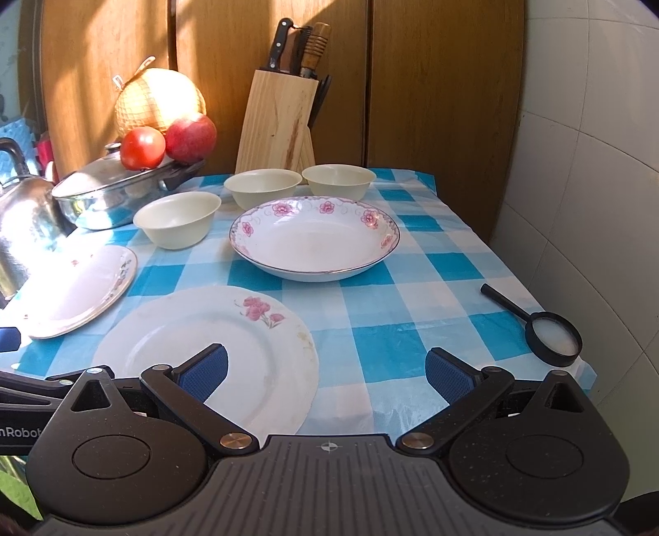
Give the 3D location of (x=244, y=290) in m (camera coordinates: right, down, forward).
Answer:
(-0.074, 0.011, 0.264)

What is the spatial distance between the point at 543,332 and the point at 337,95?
0.53 meters

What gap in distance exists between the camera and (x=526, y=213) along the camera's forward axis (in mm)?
605

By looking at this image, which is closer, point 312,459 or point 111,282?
point 312,459

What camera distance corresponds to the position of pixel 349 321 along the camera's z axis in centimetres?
26.2

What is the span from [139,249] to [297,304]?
9.58 inches

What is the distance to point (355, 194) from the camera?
447mm

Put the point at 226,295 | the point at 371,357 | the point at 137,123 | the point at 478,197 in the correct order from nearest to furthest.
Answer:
the point at 371,357
the point at 226,295
the point at 137,123
the point at 478,197

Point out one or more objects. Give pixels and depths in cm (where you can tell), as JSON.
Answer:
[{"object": "wooden knife block", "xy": [278, 123], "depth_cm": 47.7}, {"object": "deep plate", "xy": [315, 239], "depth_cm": 36.3}, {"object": "black magnifying glass", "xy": [551, 337]}]

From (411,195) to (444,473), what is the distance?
52.8 cm

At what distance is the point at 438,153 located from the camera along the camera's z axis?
0.61 m

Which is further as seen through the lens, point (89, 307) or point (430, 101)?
point (430, 101)

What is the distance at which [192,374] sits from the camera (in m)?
0.10

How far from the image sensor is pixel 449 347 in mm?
236

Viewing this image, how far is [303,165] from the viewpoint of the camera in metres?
0.53

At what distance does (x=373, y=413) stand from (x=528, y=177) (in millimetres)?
669

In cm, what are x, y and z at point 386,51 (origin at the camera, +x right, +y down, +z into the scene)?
(11.3, -43.7, 46.8)

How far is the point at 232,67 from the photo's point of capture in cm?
46.3
